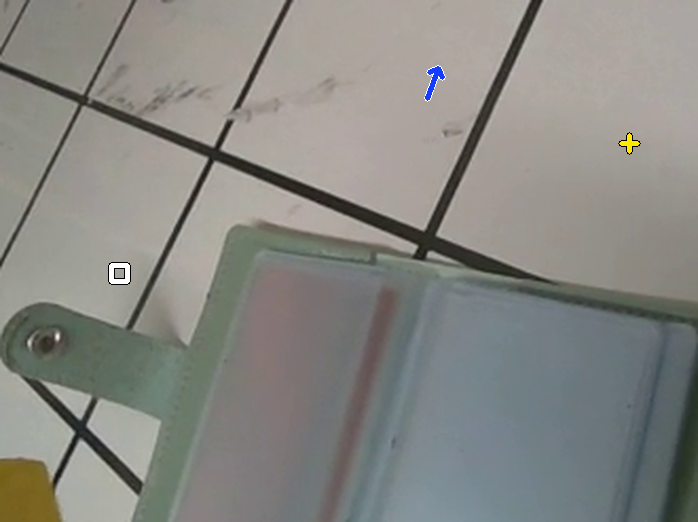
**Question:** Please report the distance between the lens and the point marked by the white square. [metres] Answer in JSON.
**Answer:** {"value_m": 0.297}

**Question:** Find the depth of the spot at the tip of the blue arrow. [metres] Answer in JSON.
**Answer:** {"value_m": 0.229}

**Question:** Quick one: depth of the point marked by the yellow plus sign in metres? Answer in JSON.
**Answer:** {"value_m": 0.185}

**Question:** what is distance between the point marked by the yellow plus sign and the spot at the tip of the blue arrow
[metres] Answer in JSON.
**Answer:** {"value_m": 0.065}

